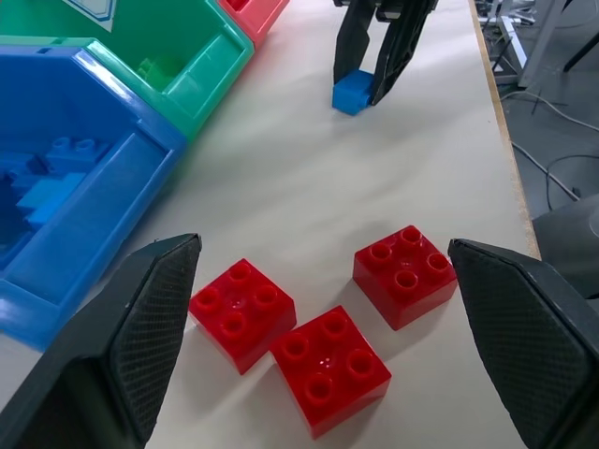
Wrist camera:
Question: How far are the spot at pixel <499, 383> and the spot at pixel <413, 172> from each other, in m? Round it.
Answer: My estimate is 0.16 meters.

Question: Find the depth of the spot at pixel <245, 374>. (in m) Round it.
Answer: 0.15 meters.

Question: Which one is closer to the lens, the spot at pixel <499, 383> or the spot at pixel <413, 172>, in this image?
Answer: Pretty sure it's the spot at pixel <499, 383>.

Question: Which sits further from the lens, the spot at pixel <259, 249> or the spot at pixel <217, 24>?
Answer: The more distant is the spot at pixel <217, 24>.

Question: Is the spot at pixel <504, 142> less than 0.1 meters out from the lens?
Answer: nope

